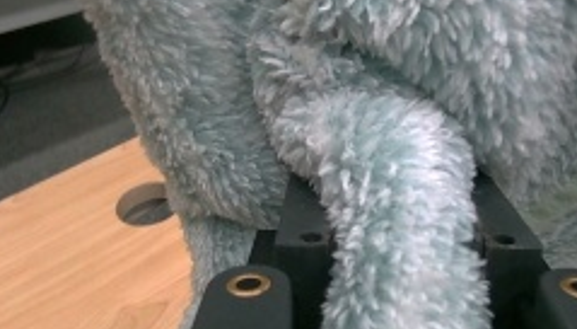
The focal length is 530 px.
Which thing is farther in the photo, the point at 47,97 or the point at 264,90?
the point at 47,97

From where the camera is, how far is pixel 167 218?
0.40 m

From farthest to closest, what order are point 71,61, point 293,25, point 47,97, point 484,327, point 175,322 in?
point 71,61, point 47,97, point 175,322, point 293,25, point 484,327

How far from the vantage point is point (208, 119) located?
10.1 centimetres

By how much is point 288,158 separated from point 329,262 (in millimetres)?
25

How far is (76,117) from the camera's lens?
1668mm

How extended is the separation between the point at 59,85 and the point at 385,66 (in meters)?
1.91

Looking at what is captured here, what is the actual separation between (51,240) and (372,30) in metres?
0.36

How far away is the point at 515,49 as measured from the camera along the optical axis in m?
0.09

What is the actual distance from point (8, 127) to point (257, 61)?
5.755 feet

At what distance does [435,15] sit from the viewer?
0.08 metres

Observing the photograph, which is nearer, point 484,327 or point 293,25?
point 484,327

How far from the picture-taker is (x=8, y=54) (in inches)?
76.12

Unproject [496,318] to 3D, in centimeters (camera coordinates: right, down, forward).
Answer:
(3.1, 2.3, 7.6)

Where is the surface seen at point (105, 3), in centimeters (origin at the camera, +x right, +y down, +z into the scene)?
(-3.2, -2.8, 9.4)

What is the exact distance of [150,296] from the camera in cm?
34.0

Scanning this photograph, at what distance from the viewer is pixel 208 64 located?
0.322 ft

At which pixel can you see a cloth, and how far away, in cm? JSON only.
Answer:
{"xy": [399, 247], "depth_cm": 7.5}
